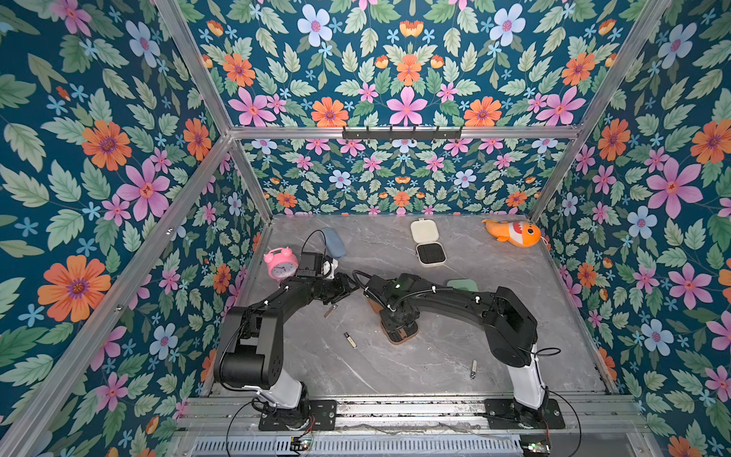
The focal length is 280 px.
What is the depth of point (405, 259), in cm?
108.9
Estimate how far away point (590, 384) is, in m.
0.81
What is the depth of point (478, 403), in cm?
78.0
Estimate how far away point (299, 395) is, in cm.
65.3
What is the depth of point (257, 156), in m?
1.04
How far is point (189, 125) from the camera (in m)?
0.80
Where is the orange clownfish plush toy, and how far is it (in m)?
(519, 234), 1.060 m
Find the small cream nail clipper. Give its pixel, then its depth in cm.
(354, 344), 87.5 cm
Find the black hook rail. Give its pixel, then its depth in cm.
(413, 135), 93.6 cm
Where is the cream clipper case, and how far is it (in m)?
(430, 252), 1.098 m
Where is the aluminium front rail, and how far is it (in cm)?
(193, 415), 76.6 cm
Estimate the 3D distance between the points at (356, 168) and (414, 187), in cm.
25.3
